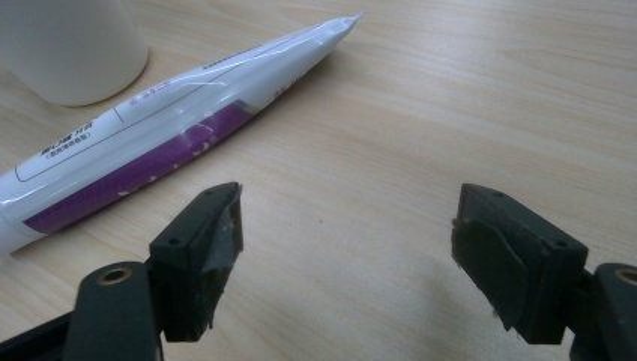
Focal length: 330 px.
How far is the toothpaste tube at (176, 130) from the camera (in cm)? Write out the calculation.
True size ≈ 3.6 cm
Opposite edges: (153, 85), (191, 157)
Size in the image = √((191 - 153)² + (157 - 85)²) = 81 px
Depth = focal length × true size / size in the image = 330 × 3.6 / 81 = 14.7 cm
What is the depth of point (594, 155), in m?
0.139
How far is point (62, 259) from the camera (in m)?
0.142
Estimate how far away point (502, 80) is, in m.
0.168
